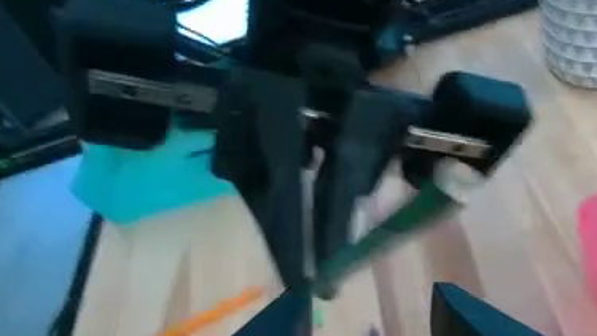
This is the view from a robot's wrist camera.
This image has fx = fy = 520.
Question: Depth order question: does the surface at 29,250 come after the surface at 473,128 going away from the camera?
Answer: Yes

Question: Tell me if the surface at 196,314 is nearer to the camera than 34 inches.
Answer: Yes

Question: how far away is the surface at 379,314 from the camera in this shot
Roughly is fine. Write numbers in words.
Answer: Seventeen inches

Question: I'd like the distance from the camera to the surface at 394,332. Roughly is fine. Write numbers in words.
Answer: Sixteen inches

Question: For this image, determine the depth of the surface at 575,196. Roughly is fine. Write numbers in words.
Answer: Eighteen inches

